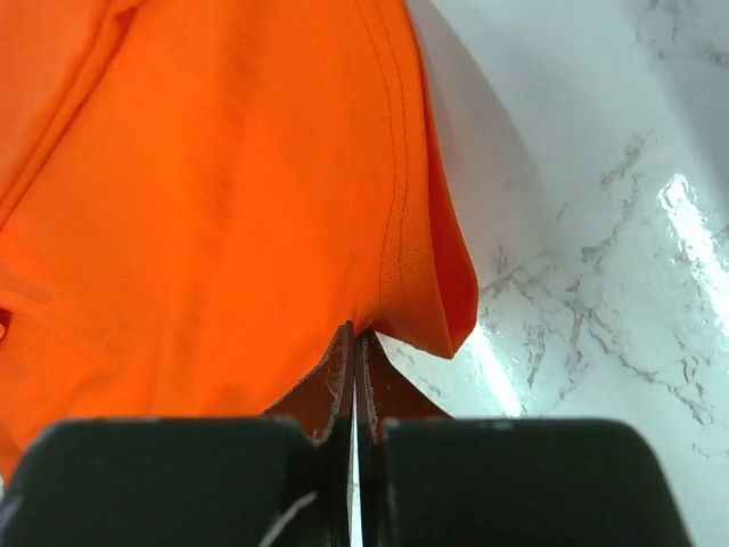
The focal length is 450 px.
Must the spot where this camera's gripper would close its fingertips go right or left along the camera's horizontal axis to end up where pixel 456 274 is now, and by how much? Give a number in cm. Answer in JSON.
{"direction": "right", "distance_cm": 3.4}

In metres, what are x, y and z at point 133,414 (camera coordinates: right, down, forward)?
(-0.150, 0.091, 0.290)

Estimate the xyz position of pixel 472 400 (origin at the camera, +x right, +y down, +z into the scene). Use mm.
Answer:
(44, 51, 180)

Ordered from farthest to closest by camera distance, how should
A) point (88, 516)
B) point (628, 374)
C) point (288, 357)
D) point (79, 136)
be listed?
point (79, 136), point (288, 357), point (628, 374), point (88, 516)

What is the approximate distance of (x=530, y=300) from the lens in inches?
6.25

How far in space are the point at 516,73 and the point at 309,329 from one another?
0.13 metres

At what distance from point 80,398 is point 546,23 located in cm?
36.5

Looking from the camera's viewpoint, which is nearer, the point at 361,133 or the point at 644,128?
the point at 644,128

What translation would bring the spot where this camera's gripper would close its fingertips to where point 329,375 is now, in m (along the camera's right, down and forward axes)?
(-0.005, 0.002, -0.049)

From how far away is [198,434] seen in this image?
3.3 cm

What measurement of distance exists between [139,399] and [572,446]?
304 millimetres

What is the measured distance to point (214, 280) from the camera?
226mm

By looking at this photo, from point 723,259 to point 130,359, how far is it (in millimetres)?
299

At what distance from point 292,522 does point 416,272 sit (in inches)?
4.28

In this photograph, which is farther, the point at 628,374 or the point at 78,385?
the point at 78,385

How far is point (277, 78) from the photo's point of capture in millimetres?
182

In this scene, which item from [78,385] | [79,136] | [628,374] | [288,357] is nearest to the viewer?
[628,374]

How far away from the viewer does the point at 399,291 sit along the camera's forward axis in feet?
0.48

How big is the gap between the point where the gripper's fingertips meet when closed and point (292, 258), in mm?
67

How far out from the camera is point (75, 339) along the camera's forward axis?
12.01 inches

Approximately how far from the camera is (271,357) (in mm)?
223

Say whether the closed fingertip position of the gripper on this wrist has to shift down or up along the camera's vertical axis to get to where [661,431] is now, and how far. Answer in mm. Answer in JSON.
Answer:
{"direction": "down", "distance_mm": 32}

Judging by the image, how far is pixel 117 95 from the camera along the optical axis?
225 millimetres

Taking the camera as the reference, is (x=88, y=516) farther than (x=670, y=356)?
No

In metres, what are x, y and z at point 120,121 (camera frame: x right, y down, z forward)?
(-0.126, -0.079, 0.229)

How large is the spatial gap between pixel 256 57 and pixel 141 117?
78 millimetres

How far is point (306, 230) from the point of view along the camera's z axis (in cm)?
19.4
